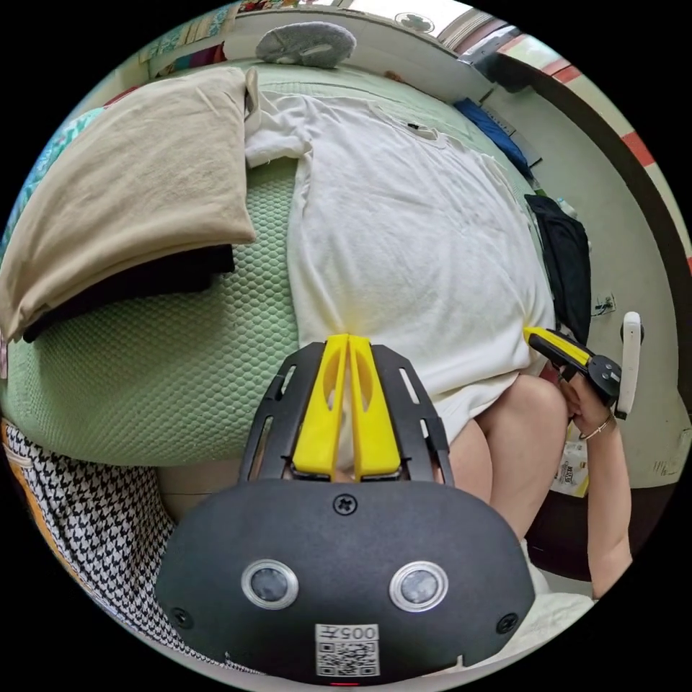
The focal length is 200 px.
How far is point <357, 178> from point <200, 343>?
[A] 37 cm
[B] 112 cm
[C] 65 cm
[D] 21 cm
D
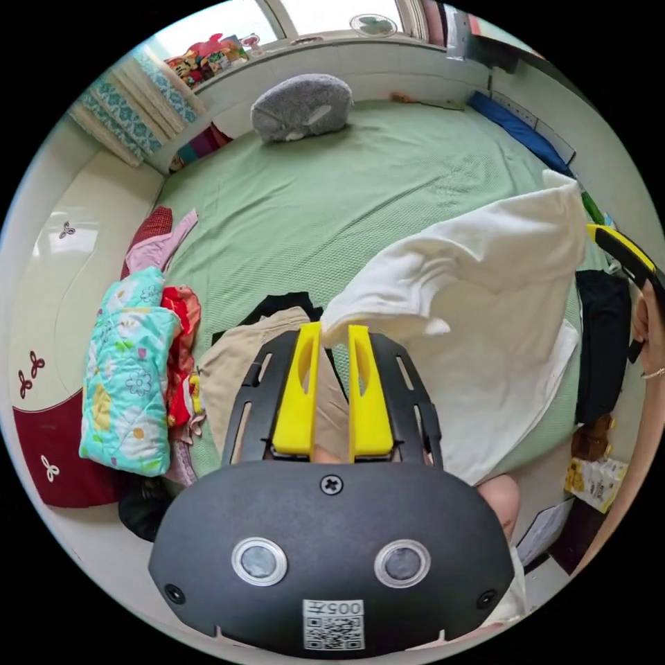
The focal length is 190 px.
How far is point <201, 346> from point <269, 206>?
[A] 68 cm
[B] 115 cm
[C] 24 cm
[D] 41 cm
D
